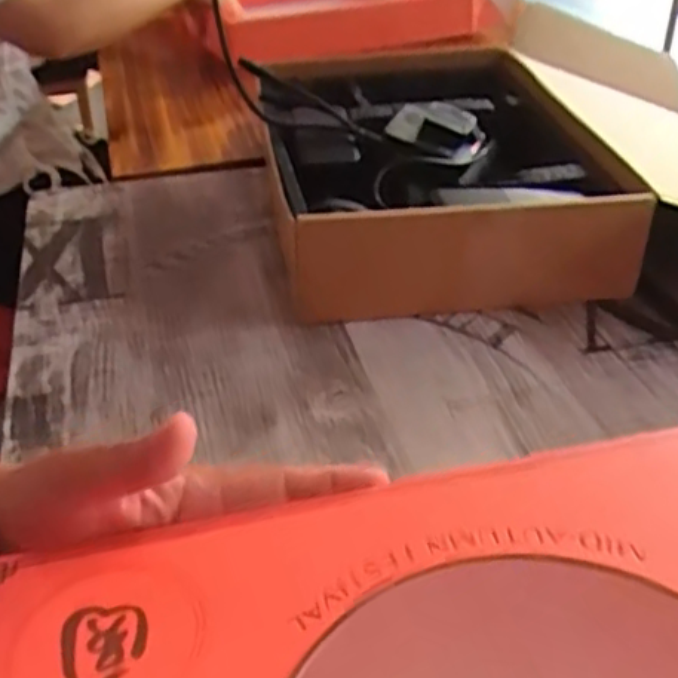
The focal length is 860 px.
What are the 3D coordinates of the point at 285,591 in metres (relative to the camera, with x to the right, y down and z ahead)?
(-0.020, 0.094, 0.321)

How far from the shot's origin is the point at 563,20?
89.7 cm

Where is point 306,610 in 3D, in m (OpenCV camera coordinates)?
(-0.012, 0.098, 0.313)

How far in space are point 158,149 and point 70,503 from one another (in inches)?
27.71

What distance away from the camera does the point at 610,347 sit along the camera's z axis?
59.8 cm

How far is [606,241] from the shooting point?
0.62m

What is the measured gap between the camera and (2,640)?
0.31 m

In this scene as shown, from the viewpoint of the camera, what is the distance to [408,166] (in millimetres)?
698

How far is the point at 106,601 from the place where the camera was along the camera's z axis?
12.75 inches

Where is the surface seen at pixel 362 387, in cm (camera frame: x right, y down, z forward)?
(1.6, 3.2, 56.5)

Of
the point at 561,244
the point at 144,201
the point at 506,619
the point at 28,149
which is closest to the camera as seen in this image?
the point at 506,619

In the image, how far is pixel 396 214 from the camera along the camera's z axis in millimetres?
589

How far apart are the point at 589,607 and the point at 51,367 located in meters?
0.40

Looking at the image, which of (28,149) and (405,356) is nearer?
(405,356)

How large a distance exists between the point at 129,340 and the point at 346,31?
2.497 ft

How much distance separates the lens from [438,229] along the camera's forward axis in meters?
0.58

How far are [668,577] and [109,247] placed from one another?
55.1cm

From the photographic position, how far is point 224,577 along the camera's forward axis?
13.05 inches

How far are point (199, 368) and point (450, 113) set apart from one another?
34.3cm

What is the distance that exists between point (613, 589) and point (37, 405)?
14.99 inches

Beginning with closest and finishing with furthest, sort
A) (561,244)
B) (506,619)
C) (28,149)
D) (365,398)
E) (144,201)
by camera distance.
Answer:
(506,619)
(365,398)
(561,244)
(144,201)
(28,149)

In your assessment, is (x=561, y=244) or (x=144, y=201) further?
(x=144, y=201)

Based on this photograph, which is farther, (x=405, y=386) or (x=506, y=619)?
(x=405, y=386)
